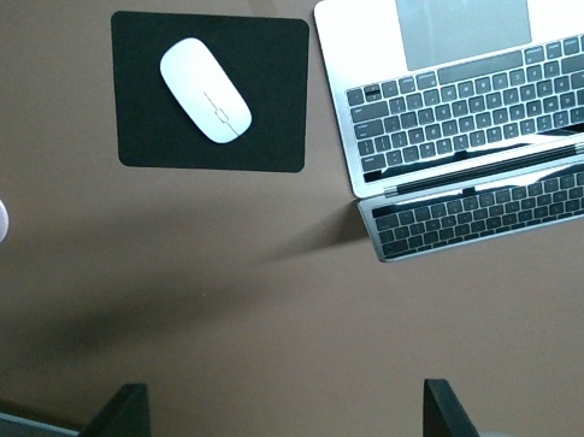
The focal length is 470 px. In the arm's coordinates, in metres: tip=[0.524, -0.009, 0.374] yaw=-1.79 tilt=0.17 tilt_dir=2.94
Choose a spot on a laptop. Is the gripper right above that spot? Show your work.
Laptop: pixel (471, 75)
Where the gripper would land: (307, 184)
Offset right in the image ≈ 0.177 m
Offset up in the image ≈ 0.115 m
Image right, in the arm's axes = (cos(yaw), sin(yaw)) = (cos(-1.79), sin(-1.79)) = (-0.217, -0.976)
Image up, in the arm's axes = (-sin(yaw), cos(yaw)) = (0.976, -0.217)
Move = offset right × image right + offset up × image up = 0.177 × (-0.217, -0.976) + 0.115 × (0.976, -0.217) = (0.074, -0.198) m
Target = tip + move = (0.524, -0.009) + (0.074, -0.198) = (0.598, -0.207) m
Length of the move = √(0.074² + (-0.198)²) = 0.211 m
Lined up (within 0.02 m)? 0.211 ≥ 0.02, so no
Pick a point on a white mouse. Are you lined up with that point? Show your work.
White mouse: pixel (195, 77)
Where the gripper would land: (307, 184)
Offset right in the image ≈ -0.111 m
Offset up in the image ≈ 0.119 m
Image right, in the arm's axes = (cos(yaw), sin(yaw)) = (cos(-1.79), sin(-1.79)) = (-0.217, -0.976)
Image up, in the arm's axes = (-sin(yaw), cos(yaw)) = (0.976, -0.217)
Move = offset right × image right + offset up × image up = -0.111 × (-0.217, -0.976) + 0.119 × (0.976, -0.217) = (0.140, 0.083) m
Target = tip + move = (0.524, -0.009) + (0.140, 0.083) = (0.664, 0.074) m
Length of the move = √(0.140² + 0.083²) = 0.163 m
Lined up (within 0.02 m)? 0.163 ≥ 0.02, so no
